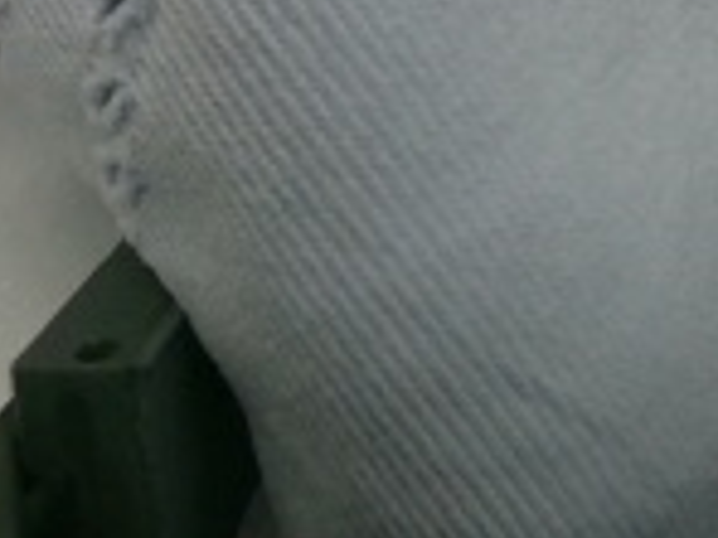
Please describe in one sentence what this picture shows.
The picture is a blurry close-up of a pale grey, ribbed fabric with a stitched edge, next to a dark, angular object with a hole in it.
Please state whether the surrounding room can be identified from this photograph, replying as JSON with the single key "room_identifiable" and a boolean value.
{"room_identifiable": false}
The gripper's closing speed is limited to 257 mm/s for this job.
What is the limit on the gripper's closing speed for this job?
The gripper's closing speed is limited to 257 mm/s.
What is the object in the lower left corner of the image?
A dark block-like part, possibly a gripper finger
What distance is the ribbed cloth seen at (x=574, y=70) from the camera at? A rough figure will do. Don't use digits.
seven centimetres
